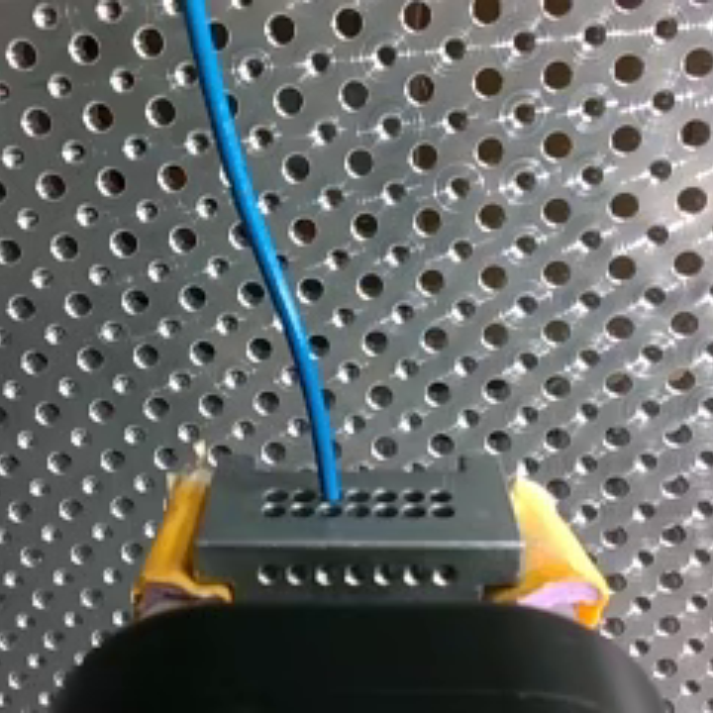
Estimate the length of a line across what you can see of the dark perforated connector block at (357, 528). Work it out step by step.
True size: about 4.0 cm
Edge pixels: (200, 528), (518, 528)
Size in the image = 518 - 200 = 318 px
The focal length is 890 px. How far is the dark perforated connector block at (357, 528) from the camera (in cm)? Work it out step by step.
Distance from the camera = focal length * true size / size in the image = 890 * 4.0 / 318 = 11.2 cm
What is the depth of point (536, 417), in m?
0.31
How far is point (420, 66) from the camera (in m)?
0.27
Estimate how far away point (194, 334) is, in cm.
30.6
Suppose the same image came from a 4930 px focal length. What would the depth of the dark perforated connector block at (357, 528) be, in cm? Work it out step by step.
Distance from the camera = focal length * true size / size in the image = 4930 * 4.0 / 318 = 62.0 cm
